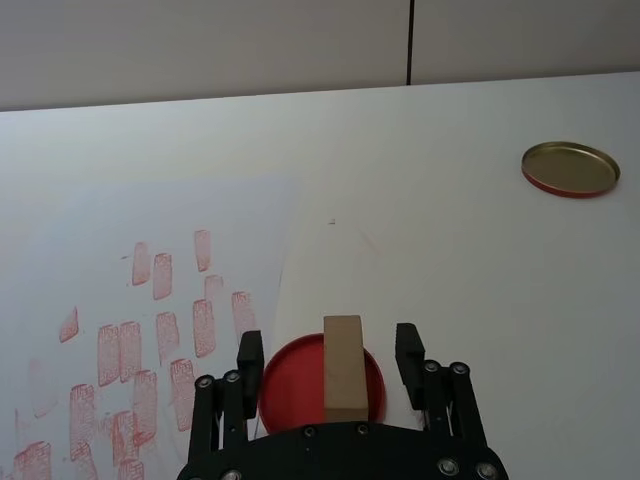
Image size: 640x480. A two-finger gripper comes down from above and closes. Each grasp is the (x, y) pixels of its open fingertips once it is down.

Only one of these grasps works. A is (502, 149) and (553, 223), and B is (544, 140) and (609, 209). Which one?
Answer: B

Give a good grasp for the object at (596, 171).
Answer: [[507, 157], [632, 191]]

